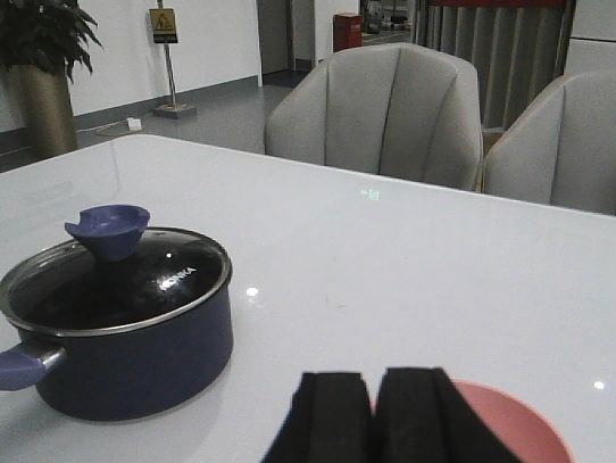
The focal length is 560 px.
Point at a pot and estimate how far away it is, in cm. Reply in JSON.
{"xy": [117, 309], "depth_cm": 40.1}
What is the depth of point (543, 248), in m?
0.716
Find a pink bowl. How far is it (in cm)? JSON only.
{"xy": [521, 429], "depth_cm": 36.9}
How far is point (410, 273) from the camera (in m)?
0.653
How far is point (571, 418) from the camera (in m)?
0.447
